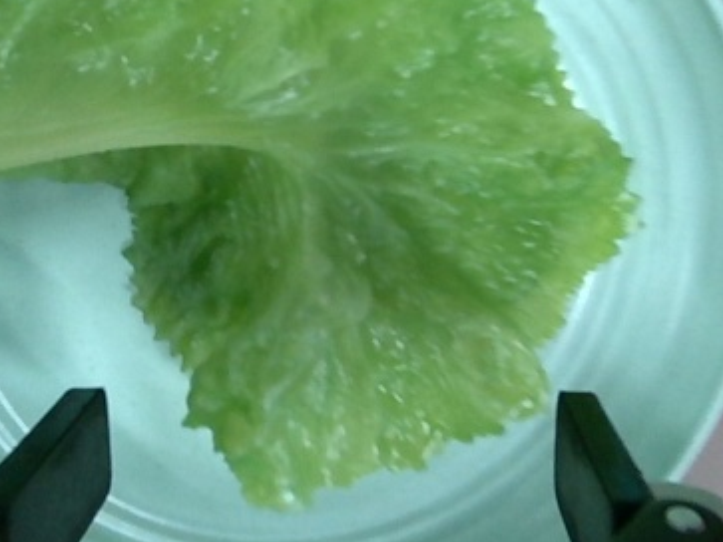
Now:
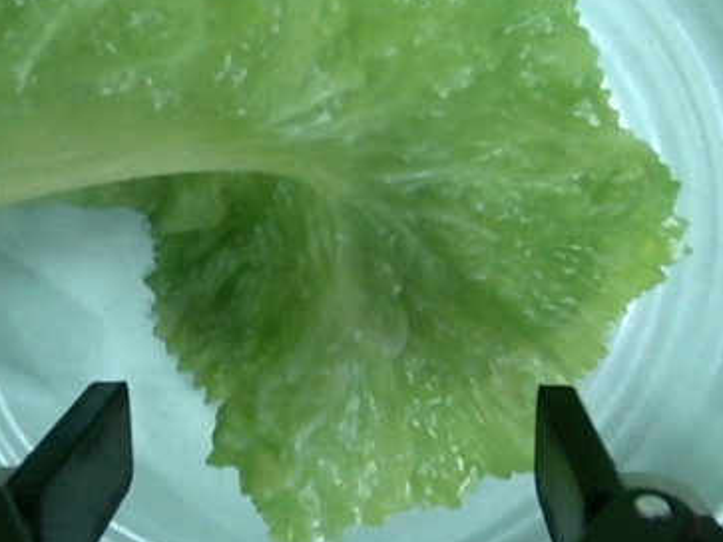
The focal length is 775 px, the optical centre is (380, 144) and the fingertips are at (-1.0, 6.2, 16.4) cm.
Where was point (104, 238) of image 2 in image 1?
[84, 212]
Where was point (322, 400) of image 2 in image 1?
[290, 363]
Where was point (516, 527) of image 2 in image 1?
[482, 492]
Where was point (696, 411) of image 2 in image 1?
[652, 378]
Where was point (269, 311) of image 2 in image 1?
[241, 281]
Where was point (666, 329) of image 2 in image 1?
[622, 300]
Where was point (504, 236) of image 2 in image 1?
[465, 210]
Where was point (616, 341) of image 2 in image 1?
[574, 312]
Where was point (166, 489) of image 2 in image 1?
[145, 456]
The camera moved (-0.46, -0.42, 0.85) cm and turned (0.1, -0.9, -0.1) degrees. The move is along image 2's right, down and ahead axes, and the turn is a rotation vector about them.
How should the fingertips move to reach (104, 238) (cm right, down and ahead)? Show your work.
Match in image 1: (84, 212)
Lens distortion: small
Without the rotation = (84, 212) rotated by (-0.1, 0.9, 0.1) degrees = (98, 212)
Shift in y = 212 - 238 = -26 px
Pixels from centre = 212 - 144 = 68 px
Depth = (focal length * move down - pixels from centre * move ahead) / shift = (775 * (-0.42) - 68 * 0.85) / (-26) = (-325.5 - 57.8) / (-26) = -383.3 / (-26) = 14.7 cm
Right of the camera = (x - centre x) * depth / focal length = (104 - 380) * 14.7 / 775 = -5.2 cm
Down from the camera = (y - centre y) * depth / focal length = (238 - 144) * 14.7 / 775 = 1.8 cm
Offset = (right, down, depth) - fingertips = (-5.2, 1.8, 14.7) - (-1.0, 6.2, 16.4) = (-4.2, -4.4, -1.7) cm
Is that point where the fingertips would close? no
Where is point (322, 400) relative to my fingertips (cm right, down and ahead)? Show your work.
Match in image 1: (290, 363)
Lens distortion: small
Without the rotation = (290, 363) rotated by (-0.1, 0.9, 0.1) degrees = (302, 364)
Shift in y = 364 - 400 = -36 px
Pixels from centre = 364 - 144 = 220 px
Depth = (focal length * move down - pixels from centre * move ahead) / shift = (775 * (-0.42) - 220 * 0.85) / (-36) = (-325.5 - 187) / (-36) = -512.5 / (-36) = 14.2 cm
Right of the camera = (x - centre x) * depth / focal length = (322 - 380) * 14.2 / 775 = -1.1 cm
Down from the camera = (y - centre y) * depth / focal length = (400 - 144) * 14.2 / 775 = 4.7 cm
Offset = (right, down, depth) - fingertips = (-1.1, 4.7, 14.2) - (-1.0, 6.2, 16.4) = (-0.1, -1.5, -2.2) cm
Is that point where the fingertips would close? maybe
